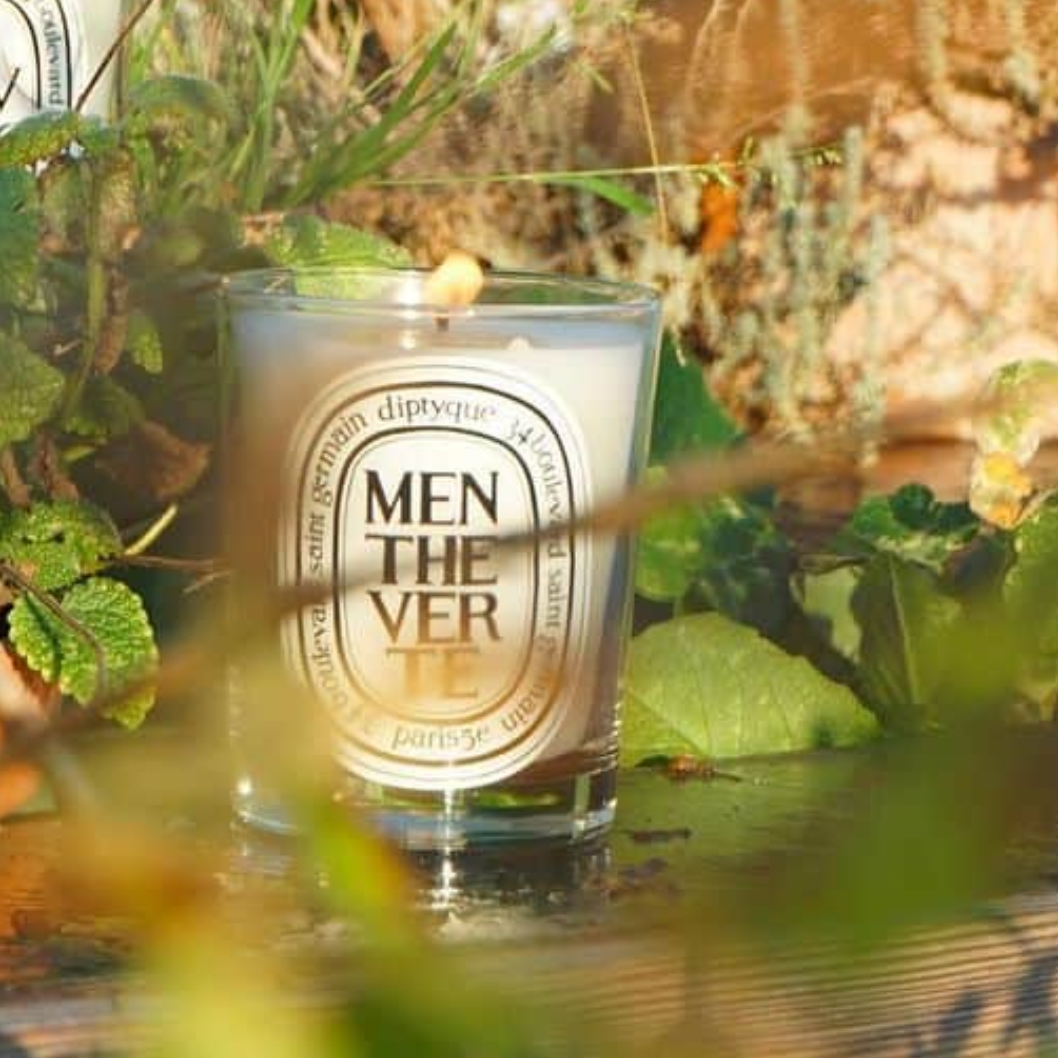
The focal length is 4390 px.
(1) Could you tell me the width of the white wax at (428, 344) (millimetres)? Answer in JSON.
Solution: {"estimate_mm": 76}
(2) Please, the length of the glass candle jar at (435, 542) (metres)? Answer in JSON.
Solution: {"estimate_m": 0.10}
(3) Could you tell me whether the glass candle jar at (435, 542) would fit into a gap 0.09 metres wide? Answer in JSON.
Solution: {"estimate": true}
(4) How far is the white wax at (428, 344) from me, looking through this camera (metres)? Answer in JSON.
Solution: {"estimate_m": 0.74}
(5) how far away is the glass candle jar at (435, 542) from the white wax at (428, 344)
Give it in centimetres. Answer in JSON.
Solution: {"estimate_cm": 3}
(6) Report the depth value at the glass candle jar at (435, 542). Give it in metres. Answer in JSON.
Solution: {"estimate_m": 0.74}
